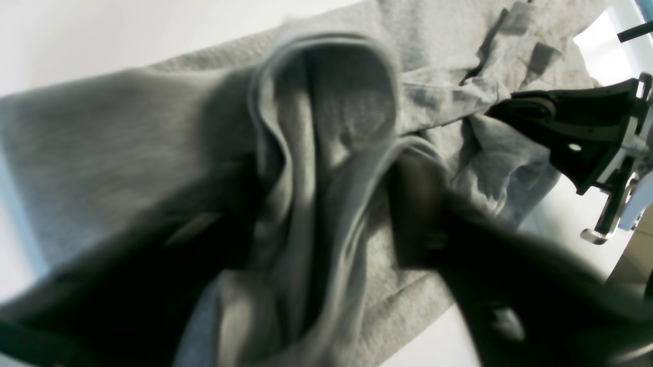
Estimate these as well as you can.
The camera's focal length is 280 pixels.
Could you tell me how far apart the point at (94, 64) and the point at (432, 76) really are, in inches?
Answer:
7.9 inches
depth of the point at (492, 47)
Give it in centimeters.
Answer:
23.1 centimeters
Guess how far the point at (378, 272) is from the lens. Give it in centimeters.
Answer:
16.9 centimeters
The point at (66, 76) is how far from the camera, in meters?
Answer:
0.128 meters
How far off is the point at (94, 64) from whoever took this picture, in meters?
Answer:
0.133 meters
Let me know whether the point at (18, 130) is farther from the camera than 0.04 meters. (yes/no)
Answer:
yes
